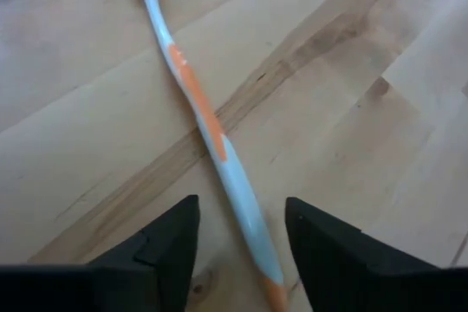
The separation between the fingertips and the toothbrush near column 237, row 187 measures 1.2 cm.
